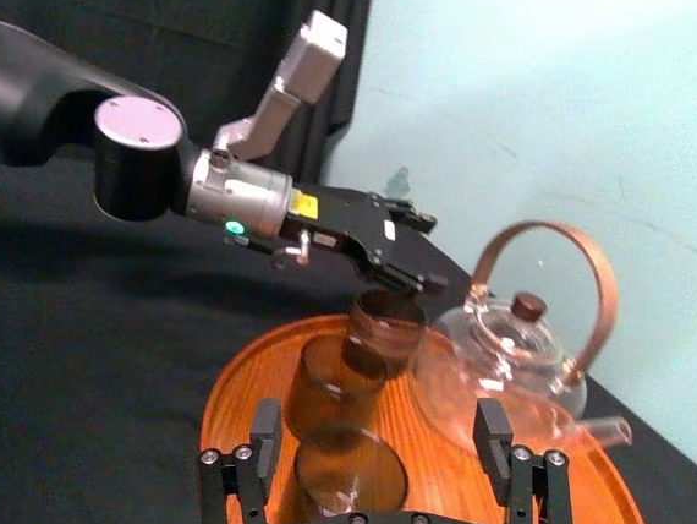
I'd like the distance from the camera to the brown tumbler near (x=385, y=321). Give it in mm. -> 436 millimetres.
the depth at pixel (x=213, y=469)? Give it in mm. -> 147 millimetres.
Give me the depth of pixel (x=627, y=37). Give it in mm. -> 543 millimetres.
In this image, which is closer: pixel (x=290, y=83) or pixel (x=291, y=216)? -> Pixel (x=290, y=83).
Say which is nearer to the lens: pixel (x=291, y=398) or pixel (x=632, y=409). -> Pixel (x=291, y=398).
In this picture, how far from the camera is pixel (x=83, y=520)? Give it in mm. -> 267 millimetres.
